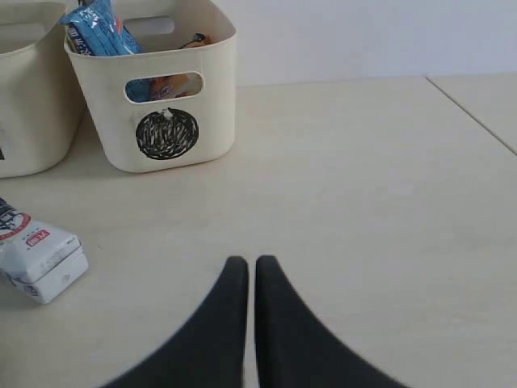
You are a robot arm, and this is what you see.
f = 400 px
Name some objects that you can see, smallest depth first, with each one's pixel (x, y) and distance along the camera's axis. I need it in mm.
white plastic packet: [41, 259], 307 mm
blue snack bag: [93, 28], 413 mm
white storage bin: [143, 137], 433 mm
white storage bin: [42, 105], 436 mm

